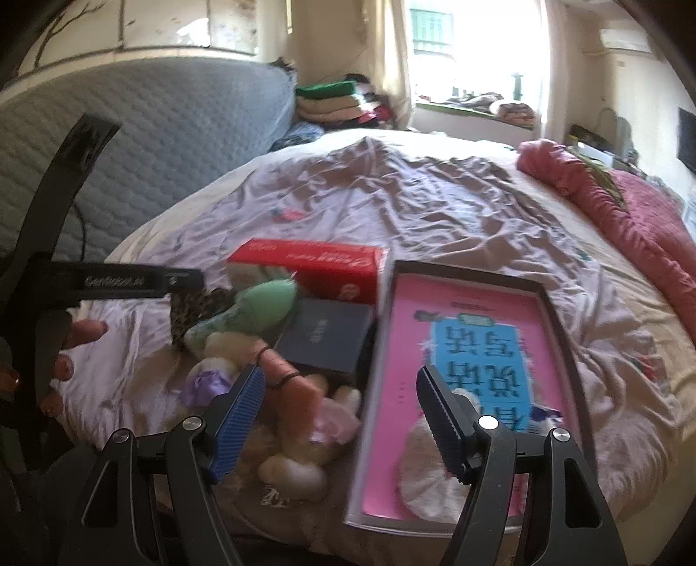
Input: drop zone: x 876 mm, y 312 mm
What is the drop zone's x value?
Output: The drop zone's x value is 876 mm.
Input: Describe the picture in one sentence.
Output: Black grippers are held over a bed with a rumpled sheet, where soft toys, boxes and a pink-lined tray are laid out near a bright window.
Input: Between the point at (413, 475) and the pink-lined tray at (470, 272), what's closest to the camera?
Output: the point at (413, 475)
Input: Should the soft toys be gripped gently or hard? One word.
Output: Gently
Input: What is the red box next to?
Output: The red box is next to the pink-lined tray, on the bed.
